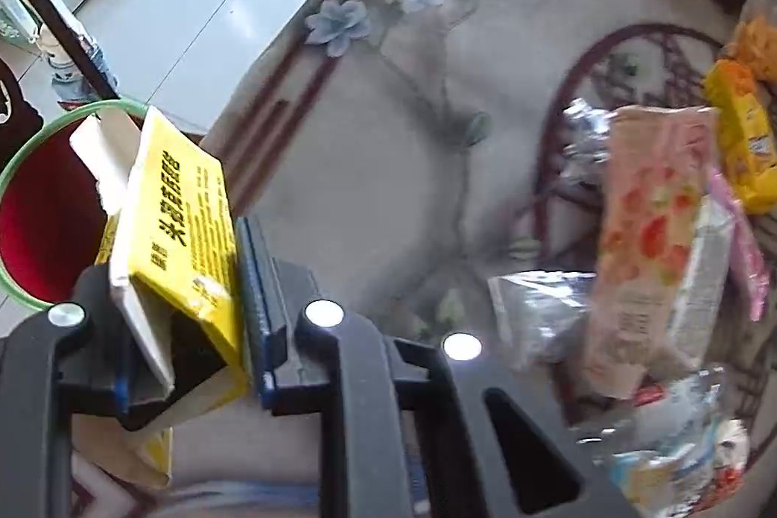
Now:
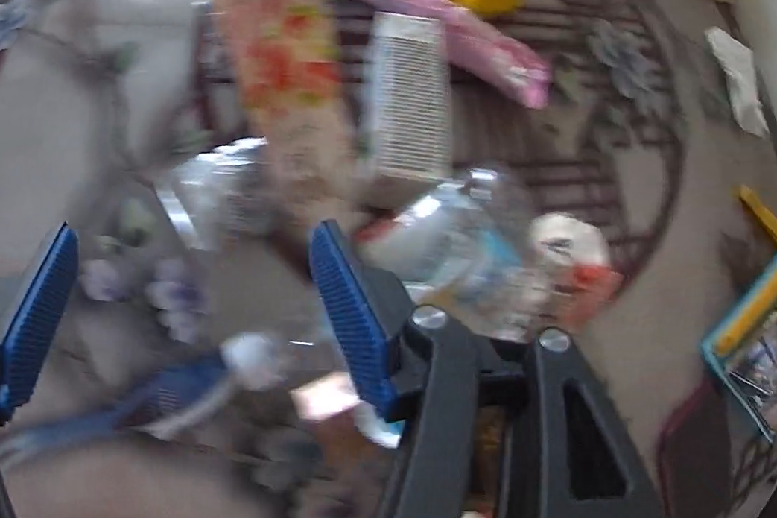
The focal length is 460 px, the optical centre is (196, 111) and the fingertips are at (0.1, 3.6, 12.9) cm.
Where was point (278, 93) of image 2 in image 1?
[638, 253]
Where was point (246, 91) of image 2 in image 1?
[608, 234]
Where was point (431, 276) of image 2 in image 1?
[668, 449]
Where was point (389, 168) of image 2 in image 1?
[674, 346]
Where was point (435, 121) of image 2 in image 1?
[711, 315]
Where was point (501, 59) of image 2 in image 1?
[748, 264]
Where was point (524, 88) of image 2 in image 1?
[753, 299]
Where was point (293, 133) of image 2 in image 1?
[641, 299]
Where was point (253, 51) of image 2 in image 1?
[628, 201]
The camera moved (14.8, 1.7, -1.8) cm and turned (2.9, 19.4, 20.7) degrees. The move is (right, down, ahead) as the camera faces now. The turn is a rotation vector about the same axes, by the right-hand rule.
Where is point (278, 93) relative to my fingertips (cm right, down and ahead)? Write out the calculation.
In image 1: (638, 253)
Lens distortion: too large to triangulate
Depth ~ 23.6 cm
Right of the camera = (x - centre x) * depth / focal length = (278 - 196) * 23.6 / 460 = 4.2 cm
Down from the camera = (y - centre y) * depth / focal length = (93 - 111) * 23.6 / 460 = -0.9 cm
From the fingertips = (right, down, depth) - fingertips = (4.2, -0.9, 23.6) - (0.1, 3.6, 12.9) = (4.1, -4.5, 10.7) cm
Would the fingertips close on that exact spot? no
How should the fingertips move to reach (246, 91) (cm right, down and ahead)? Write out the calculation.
In image 1: (608, 234)
Lens distortion: too large to triangulate
Depth ~ 25.5 cm
Right of the camera = (x - centre x) * depth / focal length = (246 - 196) * 25.5 / 460 = 2.8 cm
Down from the camera = (y - centre y) * depth / focal length = (91 - 111) * 25.5 / 460 = -1.1 cm
From the fingertips = (right, down, depth) - fingertips = (2.8, -1.1, 25.5) - (0.1, 3.6, 12.9) = (2.7, -4.7, 12.6) cm
Would the fingertips close on that exact spot? no
